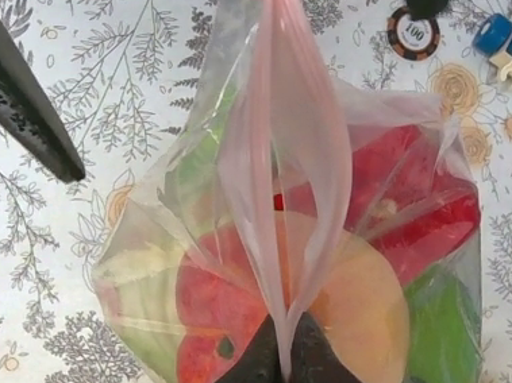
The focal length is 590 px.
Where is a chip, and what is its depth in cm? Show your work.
Pixel: (412, 38)
Edge pixels: (388, 25), (437, 46)
Apparent size = √((437 − 388)² + (46 − 25)²) = 53 px
Real size ≈ 3.8 cm
Distance from the camera = focal length × real size / apparent size = 590 × 3.8 / 53 = 42.3 cm
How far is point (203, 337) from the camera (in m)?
0.17
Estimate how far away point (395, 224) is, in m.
0.18
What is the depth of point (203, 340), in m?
0.17
